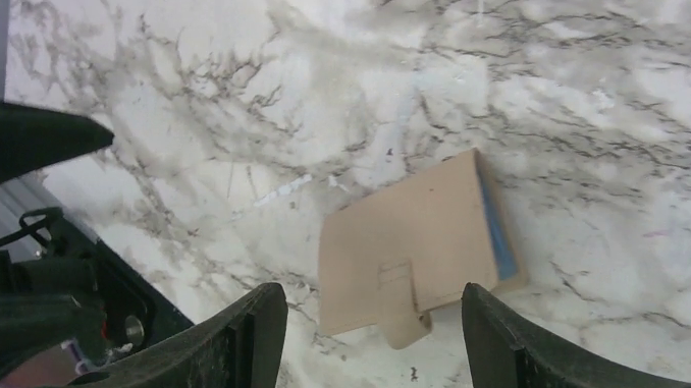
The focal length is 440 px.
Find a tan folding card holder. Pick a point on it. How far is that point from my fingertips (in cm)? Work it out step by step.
Where the fingertips would meet: pixel (372, 293), depth ≈ 14.9 cm
Tan folding card holder: pixel (419, 239), depth ≈ 21.9 cm
Ahead = object depth - fingertip depth = 21.9 - 14.9 = 7.0 cm
Right of the fingertips ≈ 2.1 cm
Down from the fingertips ≈ -1.7 cm
Straight-line distance = √(ahead² + right² + down²) = √(7.0² + 2.1² + (-1.7)²) = 7.5 cm
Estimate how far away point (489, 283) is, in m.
0.19
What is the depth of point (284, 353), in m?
0.33
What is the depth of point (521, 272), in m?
0.23
